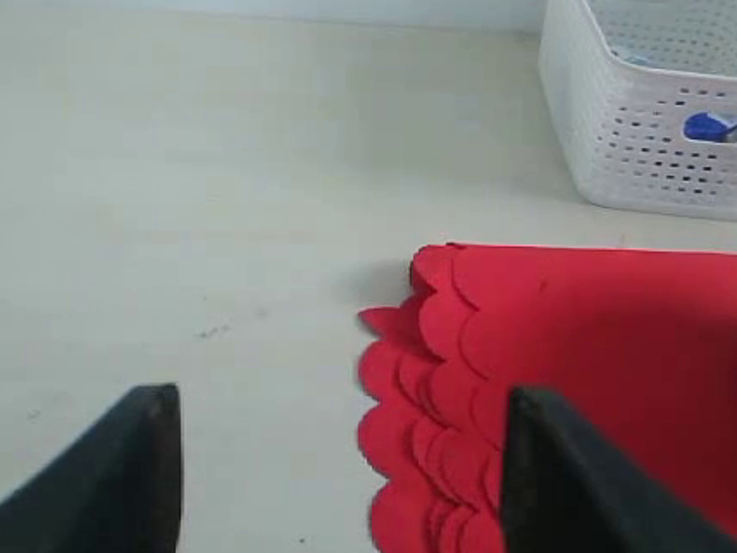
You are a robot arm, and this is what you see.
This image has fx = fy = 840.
Q1. Could you estimate how far point column 405, row 143 is from the camera (mm)? Just the number.
A1. 522

Q2. What is the depth value of point column 653, row 81 (mm)? Just the number.
A2. 427

Q3. What depth would a depth sensor at the camera report for point column 253, row 109 (mm)? Just the number.
A3. 538

Q4. Compute the depth of point column 16, row 372 in camera coordinates. Report lengths in mm. Just the number.
A4. 350

